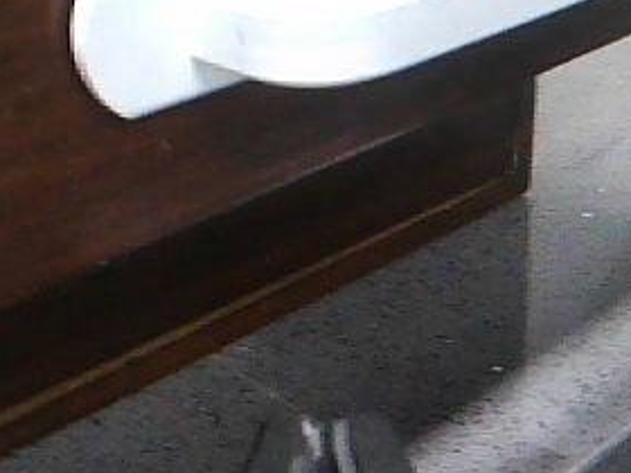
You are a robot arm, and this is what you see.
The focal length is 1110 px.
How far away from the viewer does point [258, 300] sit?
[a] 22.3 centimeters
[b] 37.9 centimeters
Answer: b
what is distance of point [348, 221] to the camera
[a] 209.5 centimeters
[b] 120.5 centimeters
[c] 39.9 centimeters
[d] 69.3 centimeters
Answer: c
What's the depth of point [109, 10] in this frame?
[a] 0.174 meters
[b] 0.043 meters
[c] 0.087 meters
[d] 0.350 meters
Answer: a
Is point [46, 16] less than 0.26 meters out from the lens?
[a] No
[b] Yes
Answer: b
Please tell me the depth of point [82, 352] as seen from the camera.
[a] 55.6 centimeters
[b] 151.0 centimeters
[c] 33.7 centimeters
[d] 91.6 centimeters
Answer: c
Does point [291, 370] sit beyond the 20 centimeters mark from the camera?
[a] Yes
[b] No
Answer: a
